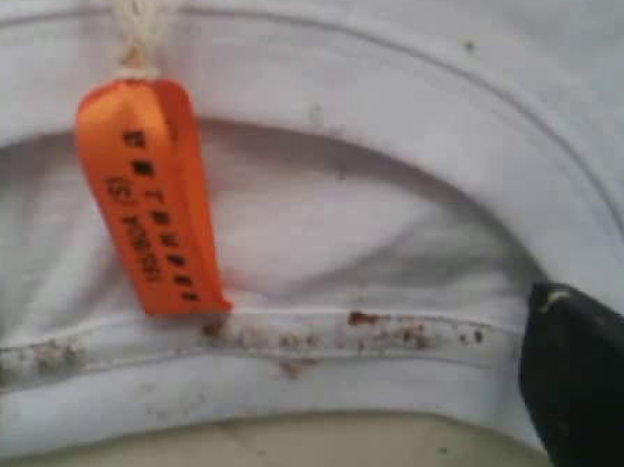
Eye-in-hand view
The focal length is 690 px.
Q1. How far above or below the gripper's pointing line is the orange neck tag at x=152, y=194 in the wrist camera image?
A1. A correction of 30 mm up.

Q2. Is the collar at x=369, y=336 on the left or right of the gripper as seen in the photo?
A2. Should be right.

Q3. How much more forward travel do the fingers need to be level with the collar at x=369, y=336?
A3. 15 mm.

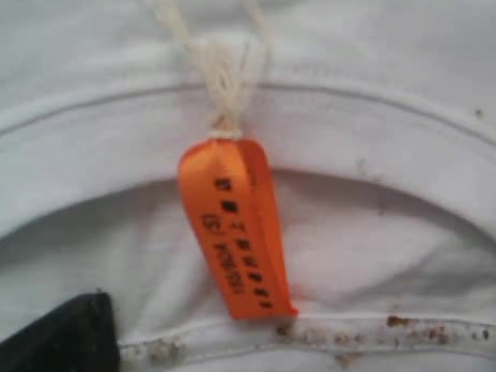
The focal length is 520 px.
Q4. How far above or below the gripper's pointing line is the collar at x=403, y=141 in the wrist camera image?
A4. A correction of 41 mm up.

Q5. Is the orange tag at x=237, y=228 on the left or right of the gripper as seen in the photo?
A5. Should be left.

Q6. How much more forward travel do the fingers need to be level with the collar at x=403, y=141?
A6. 13 mm.

